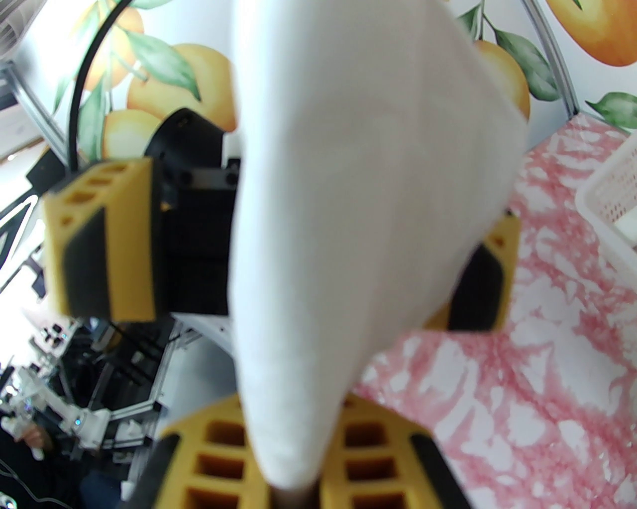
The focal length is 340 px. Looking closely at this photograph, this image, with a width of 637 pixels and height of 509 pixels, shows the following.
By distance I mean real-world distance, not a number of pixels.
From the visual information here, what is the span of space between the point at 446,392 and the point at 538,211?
32.2 cm

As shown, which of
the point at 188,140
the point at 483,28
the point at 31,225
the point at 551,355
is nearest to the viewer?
the point at 188,140

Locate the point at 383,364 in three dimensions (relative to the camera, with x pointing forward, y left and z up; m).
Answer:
(0.442, -0.121, -0.178)

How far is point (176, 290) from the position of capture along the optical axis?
13.2cm

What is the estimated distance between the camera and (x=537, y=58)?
0.483 meters

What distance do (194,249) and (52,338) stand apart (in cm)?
391.8

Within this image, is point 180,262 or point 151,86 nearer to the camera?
point 180,262

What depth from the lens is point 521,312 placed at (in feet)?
1.126

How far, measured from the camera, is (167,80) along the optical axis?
1.762 ft

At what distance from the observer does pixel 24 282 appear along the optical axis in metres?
2.786

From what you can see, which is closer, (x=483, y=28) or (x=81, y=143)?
(x=483, y=28)

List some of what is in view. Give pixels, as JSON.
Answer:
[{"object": "napkin", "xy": [358, 199]}]

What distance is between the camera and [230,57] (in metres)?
0.521

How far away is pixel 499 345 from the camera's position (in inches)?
13.24

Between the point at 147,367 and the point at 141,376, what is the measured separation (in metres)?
0.149

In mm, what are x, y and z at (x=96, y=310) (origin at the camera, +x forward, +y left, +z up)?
(68, 49, -17)

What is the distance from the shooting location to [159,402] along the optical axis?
2.360ft

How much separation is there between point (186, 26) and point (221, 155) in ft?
1.540
